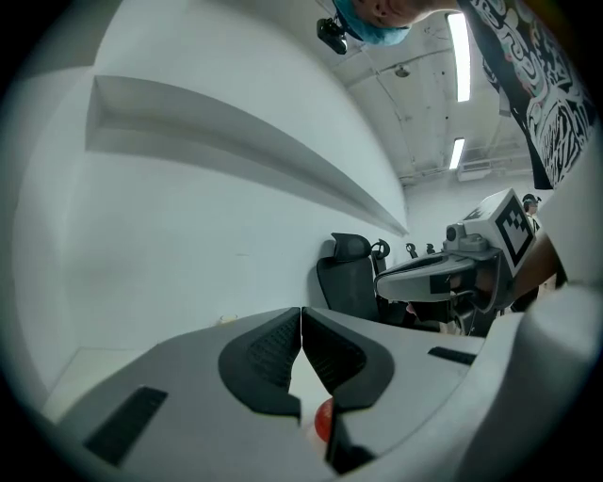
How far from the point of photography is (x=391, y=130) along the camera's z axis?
1.916 metres

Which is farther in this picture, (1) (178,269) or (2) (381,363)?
(1) (178,269)

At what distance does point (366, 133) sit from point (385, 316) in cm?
194.5

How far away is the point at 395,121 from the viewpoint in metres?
1.718

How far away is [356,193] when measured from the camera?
1.055m

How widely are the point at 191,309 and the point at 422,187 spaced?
5.283m

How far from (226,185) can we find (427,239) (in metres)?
4.856

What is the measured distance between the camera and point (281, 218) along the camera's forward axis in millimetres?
632

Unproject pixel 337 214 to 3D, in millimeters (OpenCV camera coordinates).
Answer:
(251, -186, 988)

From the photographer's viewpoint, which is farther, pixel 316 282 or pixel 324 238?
pixel 324 238

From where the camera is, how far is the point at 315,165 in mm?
692

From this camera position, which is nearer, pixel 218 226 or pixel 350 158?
pixel 218 226

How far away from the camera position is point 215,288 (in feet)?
1.353

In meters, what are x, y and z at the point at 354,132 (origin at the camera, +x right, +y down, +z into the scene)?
(0.471, -0.978, 1.062)

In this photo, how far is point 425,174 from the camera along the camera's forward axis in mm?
2957

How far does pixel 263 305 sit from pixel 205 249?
11.99 inches

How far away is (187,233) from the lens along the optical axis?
36.8 cm

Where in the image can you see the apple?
(323, 420)
